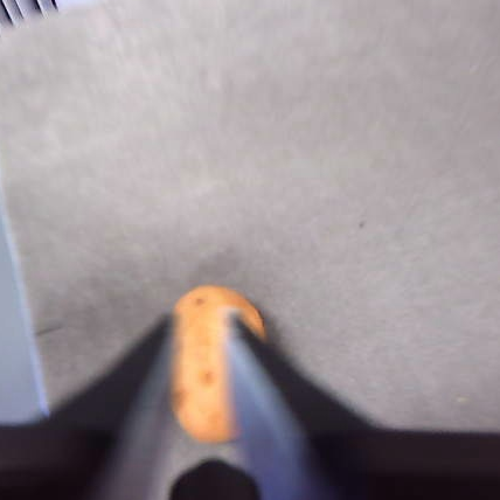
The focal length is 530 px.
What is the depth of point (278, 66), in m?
0.472
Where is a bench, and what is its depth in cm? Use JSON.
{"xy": [351, 179], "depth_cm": 40.7}
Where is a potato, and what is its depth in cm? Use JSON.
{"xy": [206, 369], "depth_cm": 29.3}
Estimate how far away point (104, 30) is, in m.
0.514
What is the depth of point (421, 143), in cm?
41.8
